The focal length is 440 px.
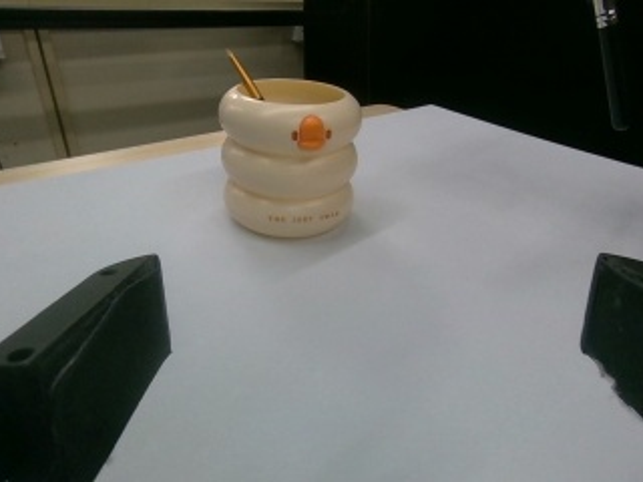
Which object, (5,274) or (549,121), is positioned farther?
(549,121)

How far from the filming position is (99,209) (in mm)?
347

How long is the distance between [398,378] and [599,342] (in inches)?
5.47

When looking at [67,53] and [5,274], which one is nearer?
[5,274]

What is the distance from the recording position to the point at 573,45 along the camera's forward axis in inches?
35.84

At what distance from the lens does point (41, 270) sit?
0.28 meters

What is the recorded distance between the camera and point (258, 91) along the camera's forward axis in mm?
319

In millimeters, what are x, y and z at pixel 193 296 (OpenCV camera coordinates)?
(-77, 33, 264)

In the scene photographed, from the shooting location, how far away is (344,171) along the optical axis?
1.031ft

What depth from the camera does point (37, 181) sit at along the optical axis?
1.250 ft

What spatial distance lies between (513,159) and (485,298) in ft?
0.95

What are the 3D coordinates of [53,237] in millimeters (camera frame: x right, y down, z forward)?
(-189, -2, 308)

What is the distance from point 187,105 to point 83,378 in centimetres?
168.4

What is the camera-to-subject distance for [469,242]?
339mm

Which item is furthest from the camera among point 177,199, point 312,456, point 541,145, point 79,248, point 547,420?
point 541,145

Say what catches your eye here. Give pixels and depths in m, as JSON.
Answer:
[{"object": "holder", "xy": [292, 157], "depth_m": 0.290}]

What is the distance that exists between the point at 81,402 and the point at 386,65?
5.040 ft

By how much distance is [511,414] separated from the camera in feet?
0.67
